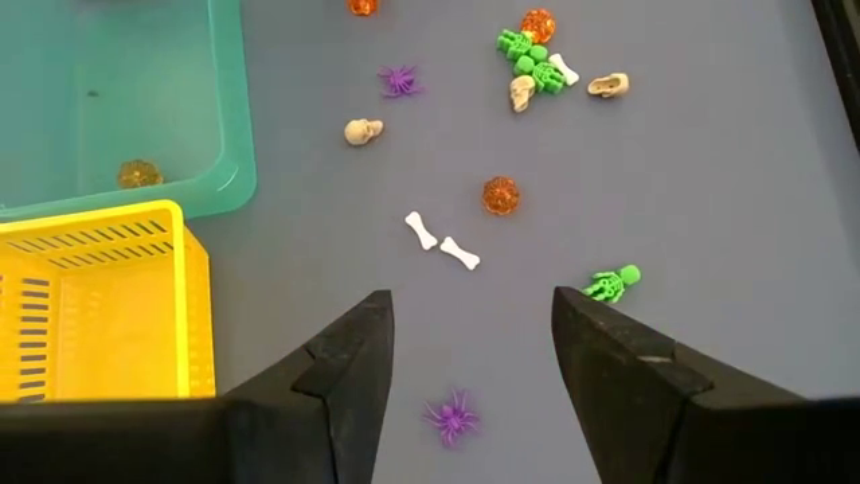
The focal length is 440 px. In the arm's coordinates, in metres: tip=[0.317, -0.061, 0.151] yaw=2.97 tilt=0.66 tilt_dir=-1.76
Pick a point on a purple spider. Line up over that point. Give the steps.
Purple spider: at (452, 418)
Going straight down, the gripper lands at: (442, 351)
Gap right in the image ≈ 0.005 m
Gap up in the image ≈ -0.037 m
Image right, in the arm's axes = (cos(yaw), sin(yaw)) = (cos(2.97), sin(2.97)) = (-0.985, 0.171)
Image up, in the arm's axes = (-sin(yaw), cos(yaw)) = (-0.171, -0.985)
Move = gap right × image right + gap up × image up = 0.005 × (-0.985, 0.171) + (-0.037) × (-0.171, -0.985) = (0.001, 0.037) m
New position = tip + move = (0.317, -0.061) + (0.001, 0.037) = (0.318, -0.024) m
Distance to move = √(0.001² + 0.037²) = 0.037 m
Lined up before the move (within 0.02 m)? 0.037 ≥ 0.02, so no
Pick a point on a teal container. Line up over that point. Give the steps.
Teal container: at (124, 82)
Going straight down, the gripper lands at: (442, 351)
Gap right in the image ≈ -0.217 m
Gap up in the image ≈ 0.176 m
Image right, in the arm's axes = (cos(yaw), sin(yaw)) = (cos(2.97), sin(2.97)) = (-0.985, 0.171)
Image up, in the arm's axes = (-sin(yaw), cos(yaw)) = (-0.171, -0.985)
Move = gap right × image right + gap up × image up = -0.217 × (-0.985, 0.171) + 0.176 × (-0.171, -0.985) = (0.184, -0.210) m
New position = tip + move = (0.317, -0.061) + (0.184, -0.210) = (0.501, -0.271) m
Distance to move = √(0.184² + (-0.210)²) = 0.279 m
Lined up before the move (within 0.02 m)? 0.279 ≥ 0.02, so no
